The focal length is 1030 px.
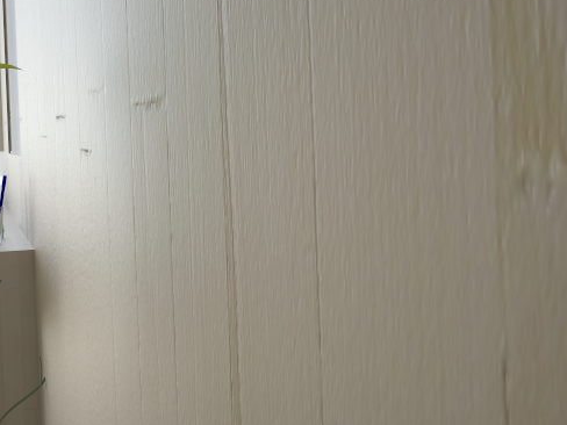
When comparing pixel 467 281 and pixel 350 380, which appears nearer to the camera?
pixel 467 281

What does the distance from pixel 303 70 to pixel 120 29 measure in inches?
23.2

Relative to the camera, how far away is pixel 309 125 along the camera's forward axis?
526mm

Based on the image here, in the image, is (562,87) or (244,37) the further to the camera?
(244,37)

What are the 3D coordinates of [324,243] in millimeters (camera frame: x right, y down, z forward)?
(20, 15, 515)

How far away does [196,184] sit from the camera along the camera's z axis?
2.54 feet

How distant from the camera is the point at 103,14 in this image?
118 centimetres

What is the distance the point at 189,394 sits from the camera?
0.84m

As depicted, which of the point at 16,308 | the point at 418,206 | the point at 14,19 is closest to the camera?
the point at 418,206

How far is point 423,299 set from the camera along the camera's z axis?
1.35 ft

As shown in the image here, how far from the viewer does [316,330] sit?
535 millimetres

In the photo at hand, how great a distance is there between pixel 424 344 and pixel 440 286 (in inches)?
1.2

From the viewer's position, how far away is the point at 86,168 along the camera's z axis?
141 centimetres

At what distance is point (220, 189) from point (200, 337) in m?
0.14

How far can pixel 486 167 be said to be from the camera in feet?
1.17

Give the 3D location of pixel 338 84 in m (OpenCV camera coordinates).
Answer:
(0.03, -0.06, 0.48)

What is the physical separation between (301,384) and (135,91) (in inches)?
20.3

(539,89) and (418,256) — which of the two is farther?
(418,256)

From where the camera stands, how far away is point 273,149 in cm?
59

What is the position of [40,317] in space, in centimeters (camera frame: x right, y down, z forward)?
(-56, 24, 237)

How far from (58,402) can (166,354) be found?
1.15 m

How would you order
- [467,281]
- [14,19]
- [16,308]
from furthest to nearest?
[14,19]
[16,308]
[467,281]

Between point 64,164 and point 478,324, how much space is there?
139 centimetres
